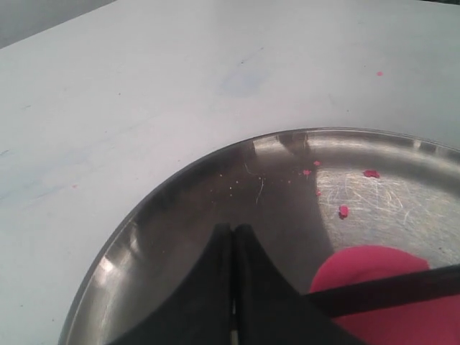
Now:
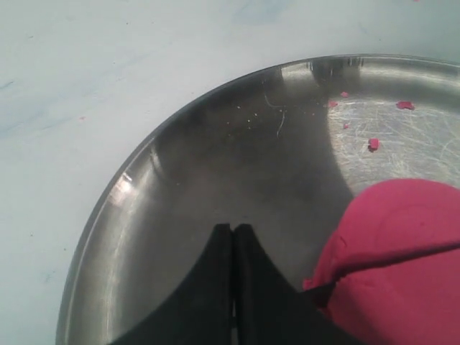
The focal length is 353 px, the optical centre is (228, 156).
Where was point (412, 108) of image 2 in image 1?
[378, 176]
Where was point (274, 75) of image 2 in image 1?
[253, 146]
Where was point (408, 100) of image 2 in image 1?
[374, 169]
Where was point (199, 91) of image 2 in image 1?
[185, 159]
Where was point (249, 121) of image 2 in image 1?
[230, 188]
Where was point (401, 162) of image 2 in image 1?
[368, 228]
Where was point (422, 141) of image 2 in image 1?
[387, 208]
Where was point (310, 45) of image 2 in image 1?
[286, 116]
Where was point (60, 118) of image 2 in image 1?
[53, 186]
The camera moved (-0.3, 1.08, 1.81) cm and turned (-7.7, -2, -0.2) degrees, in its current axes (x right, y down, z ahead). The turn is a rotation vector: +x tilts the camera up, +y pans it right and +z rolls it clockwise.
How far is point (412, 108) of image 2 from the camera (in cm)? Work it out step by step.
Same point in image 1: (378, 176)
Lens distortion: small
Without the rotation = (378, 176) rotated by (7.7, 2, 0.2) degrees = (393, 129)
Shift in y = 129 - 108 = 21 px
Pixels from centre = 129 - 156 = -27 px
Depth = (focal length * move down - pixels from centre * move ahead) / shift = (353 * 1.08 - (-27) * 1.81) / 21 = (381.24 - (-48.87)) / 21 = 430.11 / 21 = 20.5 cm
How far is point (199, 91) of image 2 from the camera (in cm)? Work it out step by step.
Same point in image 1: (185, 159)
Lens distortion: small
Without the rotation = (185, 159) rotated by (7.7, 2, 0.2) degrees = (197, 111)
Shift in y = 111 - 91 = 20 px
Pixels from centre = 111 - 156 = -45 px
Depth = (focal length * move down - pixels from centre * move ahead) / shift = (353 * 1.08 - (-45) * 1.81) / 20 = (381.24 - (-81.45)) / 20 = 462.69 / 20 = 23.1 cm
